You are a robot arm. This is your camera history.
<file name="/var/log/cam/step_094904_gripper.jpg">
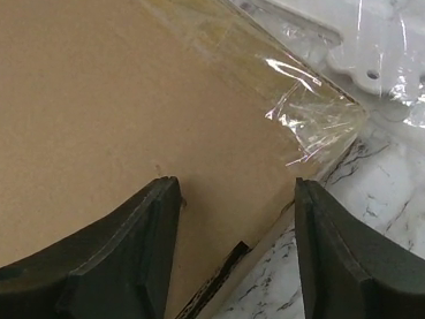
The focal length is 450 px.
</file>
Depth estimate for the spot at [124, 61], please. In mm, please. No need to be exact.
Around 174mm.
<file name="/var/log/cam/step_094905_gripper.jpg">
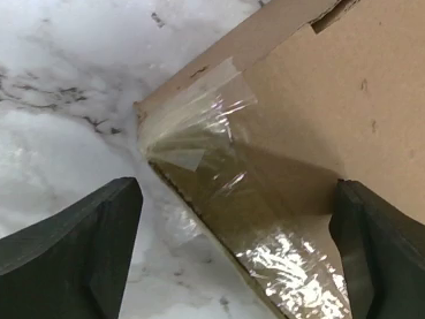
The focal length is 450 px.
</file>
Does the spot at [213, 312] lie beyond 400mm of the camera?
No
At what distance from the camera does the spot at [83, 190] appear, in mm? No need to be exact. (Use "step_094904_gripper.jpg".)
169mm.
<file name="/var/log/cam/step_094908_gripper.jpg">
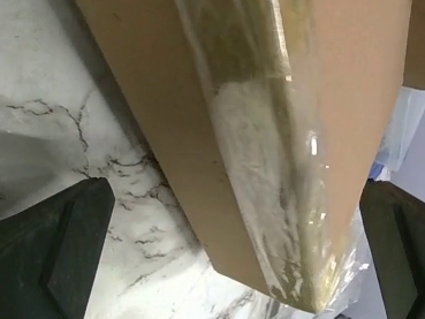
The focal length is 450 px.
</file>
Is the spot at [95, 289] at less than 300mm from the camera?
Yes
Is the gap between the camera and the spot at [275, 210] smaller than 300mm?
Yes
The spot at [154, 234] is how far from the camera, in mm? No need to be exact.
221mm or so.
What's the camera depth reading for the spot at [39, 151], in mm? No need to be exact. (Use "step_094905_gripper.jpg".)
Looks like 184mm.
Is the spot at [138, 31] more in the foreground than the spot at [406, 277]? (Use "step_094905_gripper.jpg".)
No
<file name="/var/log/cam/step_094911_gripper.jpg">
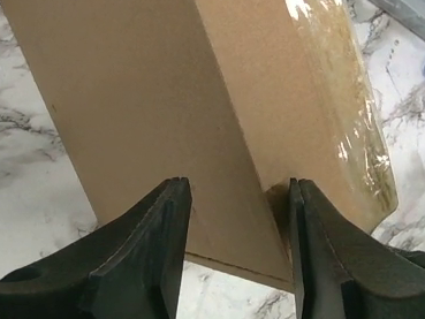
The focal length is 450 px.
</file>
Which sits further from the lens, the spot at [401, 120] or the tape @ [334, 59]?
The spot at [401, 120] is farther.
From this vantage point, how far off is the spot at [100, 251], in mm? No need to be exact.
Maybe 89mm.
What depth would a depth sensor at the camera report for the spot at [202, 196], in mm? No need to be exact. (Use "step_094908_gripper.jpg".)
184mm or so.
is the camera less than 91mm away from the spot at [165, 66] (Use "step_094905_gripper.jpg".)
No
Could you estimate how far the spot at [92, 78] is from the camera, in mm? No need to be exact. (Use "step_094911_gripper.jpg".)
Its depth is about 218mm.
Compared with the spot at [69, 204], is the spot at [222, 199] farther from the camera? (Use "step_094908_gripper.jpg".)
Yes
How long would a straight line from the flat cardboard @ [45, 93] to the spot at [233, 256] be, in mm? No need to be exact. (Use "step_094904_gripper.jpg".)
Roughly 95mm.
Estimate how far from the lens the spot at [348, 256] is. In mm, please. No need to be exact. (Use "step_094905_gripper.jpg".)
About 126mm from the camera.
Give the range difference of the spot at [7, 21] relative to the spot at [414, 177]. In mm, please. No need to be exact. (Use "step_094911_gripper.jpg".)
Approximately -207mm.
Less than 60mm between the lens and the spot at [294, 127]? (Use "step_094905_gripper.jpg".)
No
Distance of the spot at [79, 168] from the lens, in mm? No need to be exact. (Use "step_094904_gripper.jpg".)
Close to 171mm.
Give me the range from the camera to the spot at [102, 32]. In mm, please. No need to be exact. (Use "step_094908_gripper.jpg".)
129mm from the camera.
